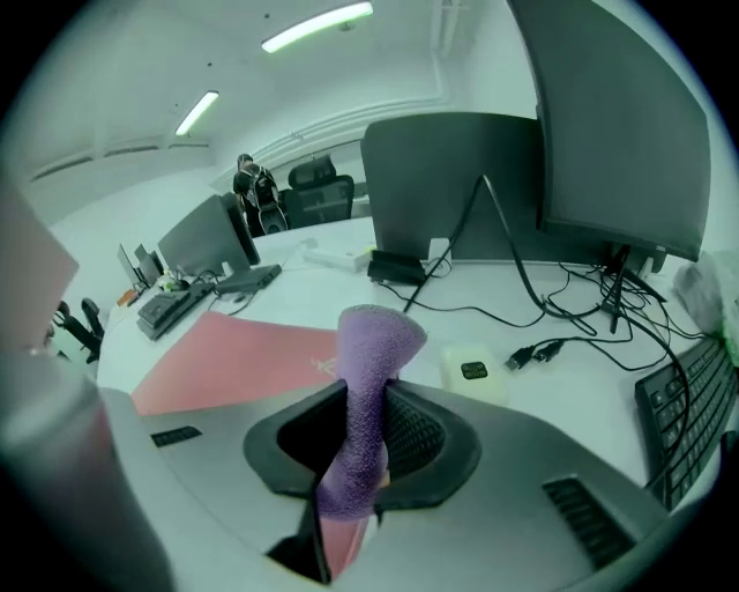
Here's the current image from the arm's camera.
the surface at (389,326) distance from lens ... 10 cm.
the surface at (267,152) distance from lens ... 250 cm.
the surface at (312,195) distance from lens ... 99 cm.
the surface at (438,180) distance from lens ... 23 cm.
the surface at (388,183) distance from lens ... 25 cm.
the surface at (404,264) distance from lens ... 28 cm.
